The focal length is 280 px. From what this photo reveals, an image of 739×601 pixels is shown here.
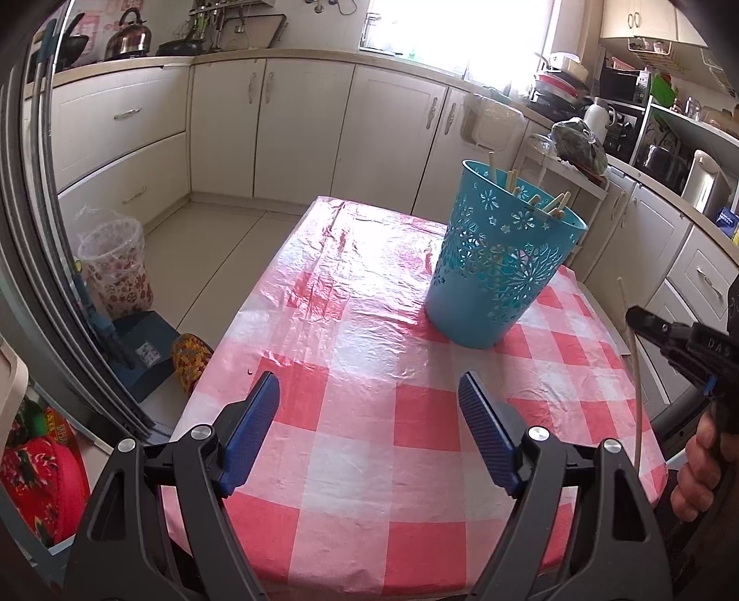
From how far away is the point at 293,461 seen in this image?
0.517 feet

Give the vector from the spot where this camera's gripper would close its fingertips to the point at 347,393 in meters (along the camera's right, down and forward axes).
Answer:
(-0.015, 0.036, 0.079)

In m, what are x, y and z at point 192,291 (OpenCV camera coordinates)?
(-0.586, -0.030, 0.823)

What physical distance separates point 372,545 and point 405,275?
0.944ft

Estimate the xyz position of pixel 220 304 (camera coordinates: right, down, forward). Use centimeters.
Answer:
(-46.6, 1.4, 81.7)

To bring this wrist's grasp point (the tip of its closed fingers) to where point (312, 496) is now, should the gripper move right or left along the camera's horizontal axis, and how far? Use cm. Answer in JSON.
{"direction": "left", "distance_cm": 3.3}

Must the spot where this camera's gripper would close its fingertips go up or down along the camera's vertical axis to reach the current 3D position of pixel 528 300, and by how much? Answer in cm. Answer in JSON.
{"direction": "up", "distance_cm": 3.5}

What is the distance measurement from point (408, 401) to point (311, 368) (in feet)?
0.267

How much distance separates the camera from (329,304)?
278 millimetres

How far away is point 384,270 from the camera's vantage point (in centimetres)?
34.3

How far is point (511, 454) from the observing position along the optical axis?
6.8 cm

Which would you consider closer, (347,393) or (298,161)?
(347,393)

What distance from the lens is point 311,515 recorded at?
0.433 feet

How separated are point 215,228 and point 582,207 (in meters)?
1.666

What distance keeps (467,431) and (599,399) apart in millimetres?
205

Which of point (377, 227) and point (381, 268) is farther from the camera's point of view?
point (377, 227)

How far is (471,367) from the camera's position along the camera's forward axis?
258 mm

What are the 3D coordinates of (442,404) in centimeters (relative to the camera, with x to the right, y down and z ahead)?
(6.2, 8.6, 21.9)

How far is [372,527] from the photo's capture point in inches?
5.23

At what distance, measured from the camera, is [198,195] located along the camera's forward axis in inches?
47.79

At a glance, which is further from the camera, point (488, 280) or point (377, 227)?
point (377, 227)

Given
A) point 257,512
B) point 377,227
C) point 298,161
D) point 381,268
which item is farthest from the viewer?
point 298,161

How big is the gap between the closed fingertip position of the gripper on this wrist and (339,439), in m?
0.080

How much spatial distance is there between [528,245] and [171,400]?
0.749 m

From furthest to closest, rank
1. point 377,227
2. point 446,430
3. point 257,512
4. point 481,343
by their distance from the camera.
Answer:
point 377,227
point 481,343
point 446,430
point 257,512

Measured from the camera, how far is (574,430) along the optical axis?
210mm

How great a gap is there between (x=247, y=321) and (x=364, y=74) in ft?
3.563
